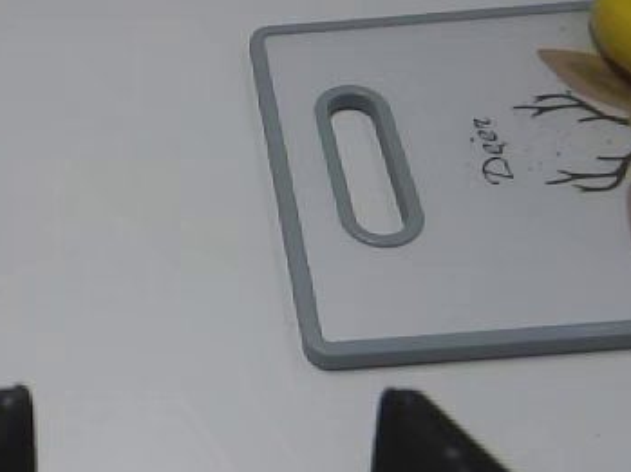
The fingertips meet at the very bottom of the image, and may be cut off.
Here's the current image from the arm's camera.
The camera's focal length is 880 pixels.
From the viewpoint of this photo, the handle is forty-eight centimetres away.
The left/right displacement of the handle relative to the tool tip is nine centimetres to the right.
